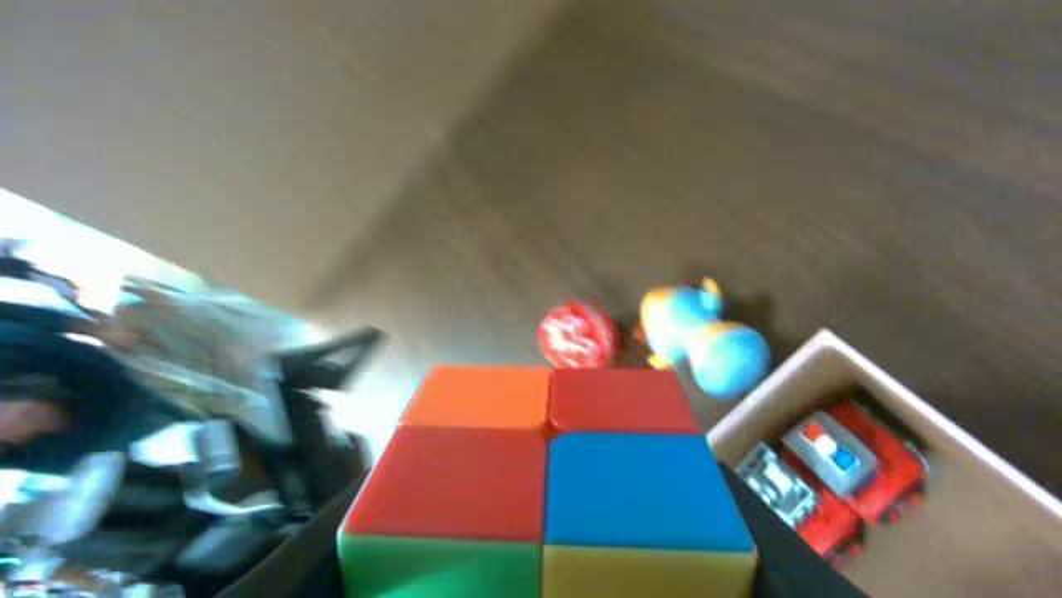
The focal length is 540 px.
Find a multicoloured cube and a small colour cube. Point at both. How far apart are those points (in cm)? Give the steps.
Multicoloured cube: pixel (543, 492), depth ≈ 7.2 cm
Small colour cube: pixel (603, 399), depth ≈ 9.4 cm
Difference in the image plane ≈ 1.4 cm
Depth difference = 9.4 − 7.2 = 2.2 cm
Straight-line distance = √(difference in the image plane² + depth difference²) = √(1.4² + 2.2²) = 2.6 cm
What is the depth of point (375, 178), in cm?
87.4
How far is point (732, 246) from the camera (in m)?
0.453
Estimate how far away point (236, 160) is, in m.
0.789
